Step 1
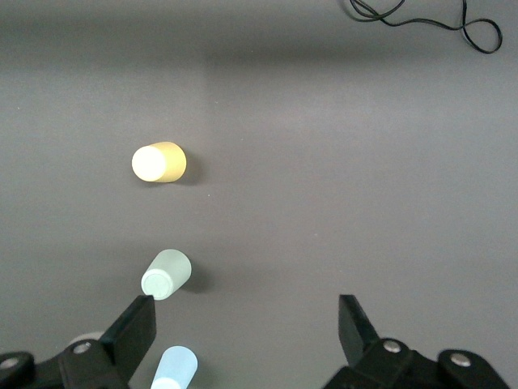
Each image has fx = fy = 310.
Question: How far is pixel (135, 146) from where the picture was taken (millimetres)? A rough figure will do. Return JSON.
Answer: {"answer_mm": 585}

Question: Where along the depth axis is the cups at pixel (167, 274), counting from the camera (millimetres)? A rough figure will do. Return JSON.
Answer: {"answer_mm": 530}

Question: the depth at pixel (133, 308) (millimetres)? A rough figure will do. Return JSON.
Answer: {"answer_mm": 134}

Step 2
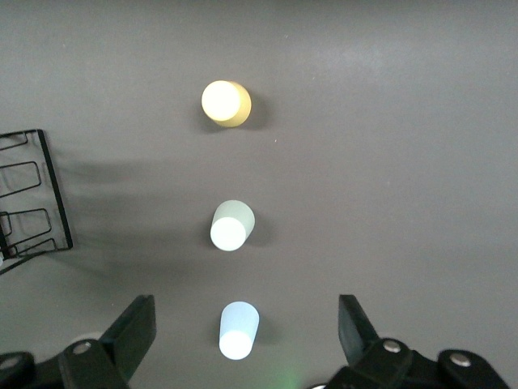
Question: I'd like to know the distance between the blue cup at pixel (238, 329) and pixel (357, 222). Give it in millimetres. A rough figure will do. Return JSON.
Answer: {"answer_mm": 285}

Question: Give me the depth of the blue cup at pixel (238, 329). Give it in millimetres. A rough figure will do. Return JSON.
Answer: {"answer_mm": 538}

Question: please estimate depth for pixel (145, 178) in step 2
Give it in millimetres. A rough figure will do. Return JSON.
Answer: {"answer_mm": 570}

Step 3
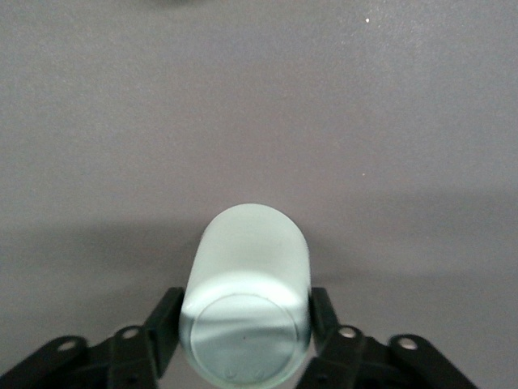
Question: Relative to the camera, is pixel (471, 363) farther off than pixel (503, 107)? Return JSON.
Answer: {"answer": true}

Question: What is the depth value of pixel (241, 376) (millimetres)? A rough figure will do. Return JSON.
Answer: {"answer_mm": 130}

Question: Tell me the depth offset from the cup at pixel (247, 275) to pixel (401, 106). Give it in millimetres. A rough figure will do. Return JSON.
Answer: {"answer_mm": 67}

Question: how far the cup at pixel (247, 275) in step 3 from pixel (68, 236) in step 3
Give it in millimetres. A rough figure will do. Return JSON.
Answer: {"answer_mm": 148}

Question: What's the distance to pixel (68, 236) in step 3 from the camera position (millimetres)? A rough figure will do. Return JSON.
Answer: {"answer_mm": 208}

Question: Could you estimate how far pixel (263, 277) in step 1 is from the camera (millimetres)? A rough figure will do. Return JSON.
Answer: {"answer_mm": 613}

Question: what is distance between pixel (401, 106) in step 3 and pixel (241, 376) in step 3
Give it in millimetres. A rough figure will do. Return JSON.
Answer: {"answer_mm": 174}

